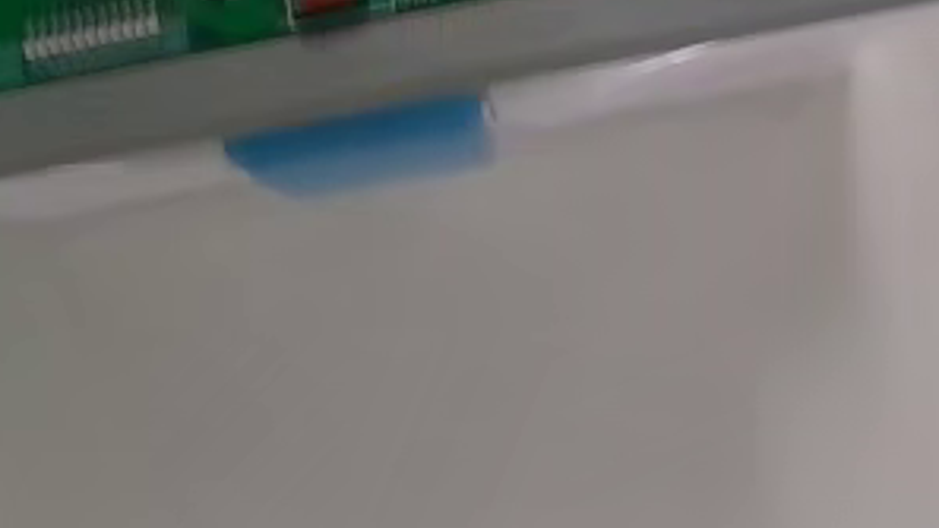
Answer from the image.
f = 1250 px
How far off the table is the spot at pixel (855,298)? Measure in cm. 0.0 cm.
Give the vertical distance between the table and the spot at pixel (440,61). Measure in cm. 14.7 cm.
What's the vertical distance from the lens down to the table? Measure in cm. 32.5 cm.
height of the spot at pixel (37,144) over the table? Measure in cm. 14.6 cm.
